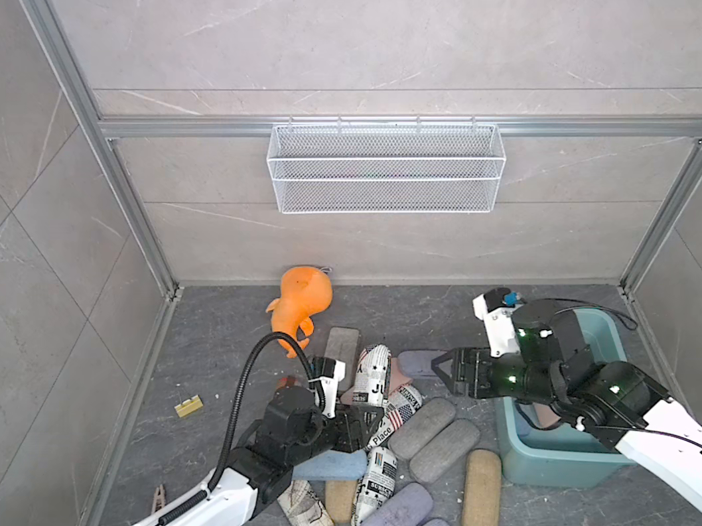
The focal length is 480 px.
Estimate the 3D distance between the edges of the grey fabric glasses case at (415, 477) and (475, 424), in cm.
16.2
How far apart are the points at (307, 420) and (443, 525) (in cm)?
34.0
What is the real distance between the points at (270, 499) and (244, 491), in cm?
5.6
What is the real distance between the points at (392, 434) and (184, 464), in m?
0.404
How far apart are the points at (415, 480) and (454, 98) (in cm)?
71.8
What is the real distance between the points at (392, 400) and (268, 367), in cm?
29.6
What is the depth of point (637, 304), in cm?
126.7
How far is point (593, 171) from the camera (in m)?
1.035
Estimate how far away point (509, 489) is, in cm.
89.8
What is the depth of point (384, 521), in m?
0.796
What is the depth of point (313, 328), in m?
1.130
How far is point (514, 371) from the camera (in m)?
0.602
